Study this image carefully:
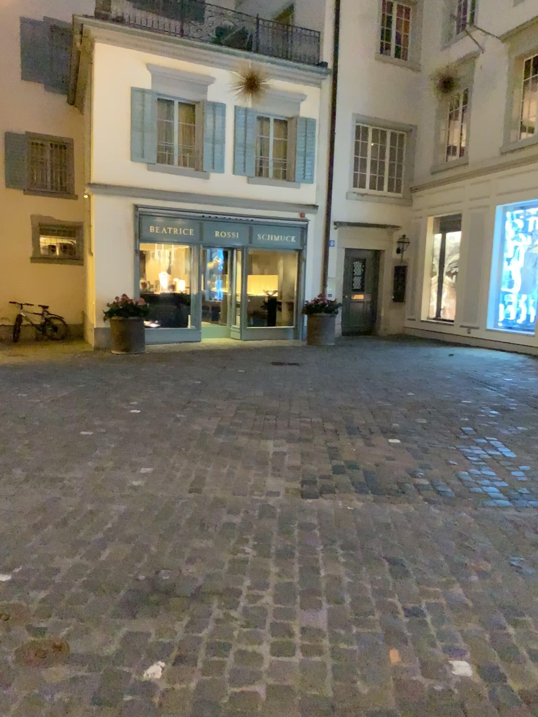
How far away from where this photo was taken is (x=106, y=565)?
8.73ft

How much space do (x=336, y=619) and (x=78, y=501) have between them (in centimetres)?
181

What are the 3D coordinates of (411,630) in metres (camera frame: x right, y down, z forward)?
(0.53, 1.03, 2.20)

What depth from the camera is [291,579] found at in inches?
101

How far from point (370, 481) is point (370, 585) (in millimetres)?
1394

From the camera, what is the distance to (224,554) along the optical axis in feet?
9.22

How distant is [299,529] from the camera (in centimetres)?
312

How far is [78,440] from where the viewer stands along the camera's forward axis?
15.5 feet

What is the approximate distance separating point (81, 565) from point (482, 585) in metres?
1.76

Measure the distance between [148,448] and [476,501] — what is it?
2.38m

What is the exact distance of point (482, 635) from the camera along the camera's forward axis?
7.14 feet

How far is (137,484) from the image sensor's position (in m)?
3.76

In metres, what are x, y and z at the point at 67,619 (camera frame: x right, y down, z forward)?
(-0.75, 1.00, 2.22)

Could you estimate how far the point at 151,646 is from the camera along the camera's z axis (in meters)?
2.07

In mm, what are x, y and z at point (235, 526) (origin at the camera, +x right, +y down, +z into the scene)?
(-172, 930, 3143)

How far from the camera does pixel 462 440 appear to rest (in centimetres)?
490
